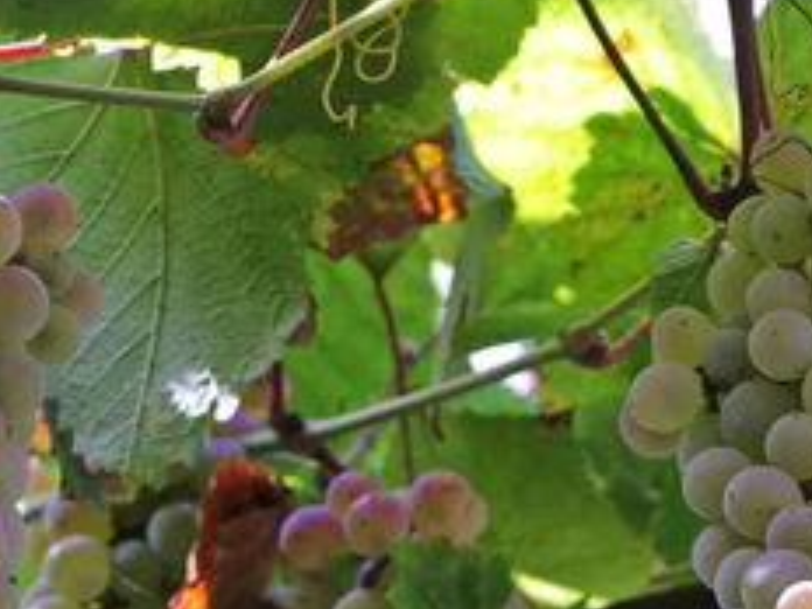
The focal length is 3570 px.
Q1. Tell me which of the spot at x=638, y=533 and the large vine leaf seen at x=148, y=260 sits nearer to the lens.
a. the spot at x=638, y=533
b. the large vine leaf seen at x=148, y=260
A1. b. the large vine leaf seen at x=148, y=260

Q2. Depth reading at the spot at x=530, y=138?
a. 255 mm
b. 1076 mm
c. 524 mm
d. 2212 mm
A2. b. 1076 mm

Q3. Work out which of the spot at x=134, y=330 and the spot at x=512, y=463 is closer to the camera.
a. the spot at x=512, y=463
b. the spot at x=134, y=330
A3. b. the spot at x=134, y=330

